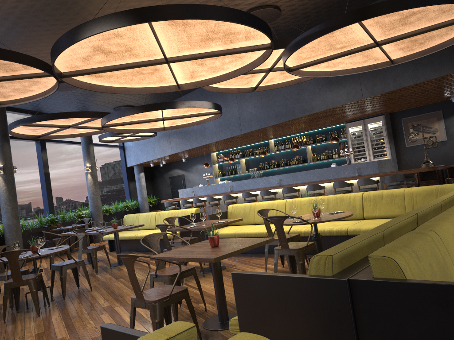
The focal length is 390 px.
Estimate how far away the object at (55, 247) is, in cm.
604.9
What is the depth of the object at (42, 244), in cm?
605.1
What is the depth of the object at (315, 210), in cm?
500.3
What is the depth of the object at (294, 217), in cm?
548.6
